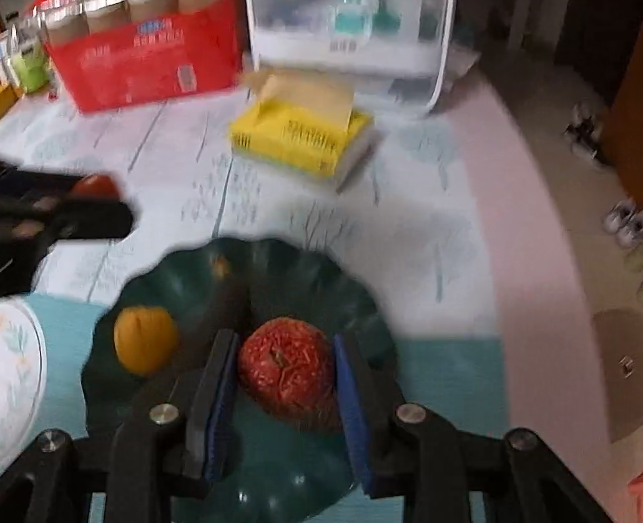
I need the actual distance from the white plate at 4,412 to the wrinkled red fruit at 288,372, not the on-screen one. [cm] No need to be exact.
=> around 33 cm
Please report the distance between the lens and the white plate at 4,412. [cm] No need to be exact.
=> around 24 cm
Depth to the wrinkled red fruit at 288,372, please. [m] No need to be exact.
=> around 0.10 m
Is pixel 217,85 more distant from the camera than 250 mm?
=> yes
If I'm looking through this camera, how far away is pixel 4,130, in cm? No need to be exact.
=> around 50 cm
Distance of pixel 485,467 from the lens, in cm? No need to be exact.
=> around 7 cm
